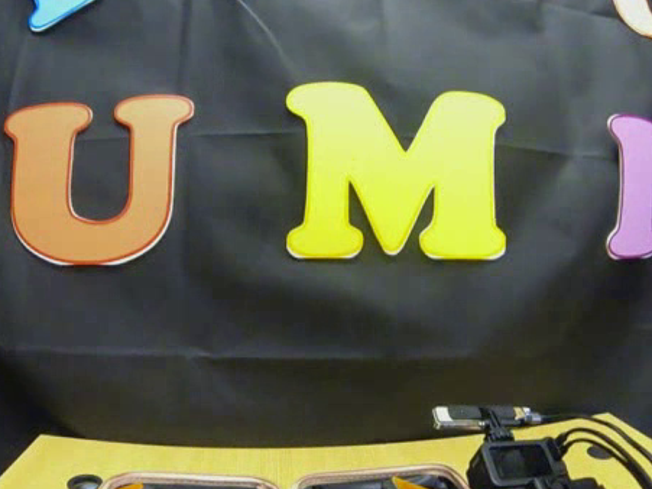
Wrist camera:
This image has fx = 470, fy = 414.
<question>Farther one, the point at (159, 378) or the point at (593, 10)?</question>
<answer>point at (593, 10)</answer>
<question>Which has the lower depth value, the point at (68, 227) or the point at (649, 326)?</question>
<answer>point at (68, 227)</answer>
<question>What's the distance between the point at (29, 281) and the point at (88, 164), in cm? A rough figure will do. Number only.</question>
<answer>21</answer>
